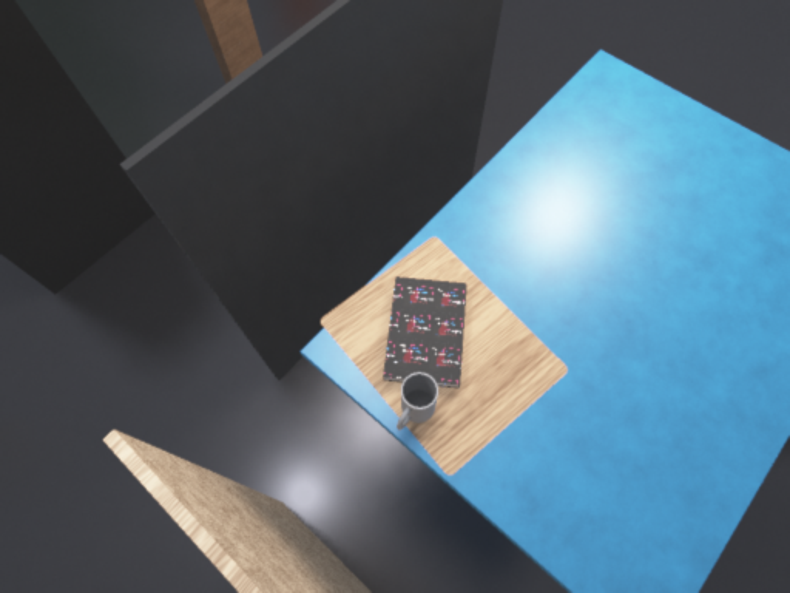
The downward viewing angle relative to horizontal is 65°.
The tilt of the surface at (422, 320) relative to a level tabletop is 0°.
